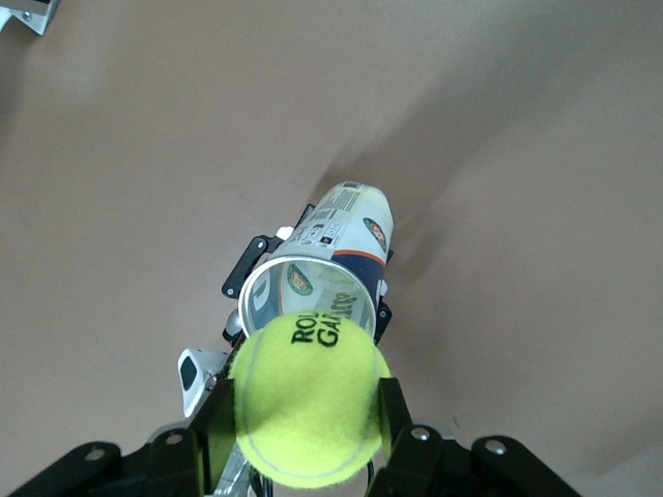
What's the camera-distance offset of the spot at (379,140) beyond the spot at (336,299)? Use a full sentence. The spot at (379,140) sits deeper in the scene than the spot at (336,299), by 6.1in.
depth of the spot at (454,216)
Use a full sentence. The distance from the camera to the spot at (454,216) is 16.3in.
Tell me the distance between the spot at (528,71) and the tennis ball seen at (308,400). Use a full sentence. The spot at (528,71) and the tennis ball seen at (308,400) are 13.9in apart.
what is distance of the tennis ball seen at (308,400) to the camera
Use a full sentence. The tennis ball seen at (308,400) appears at a camera distance of 5.6in.
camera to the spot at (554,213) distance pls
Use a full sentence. The scene depth at the spot at (554,213) is 15.5in.
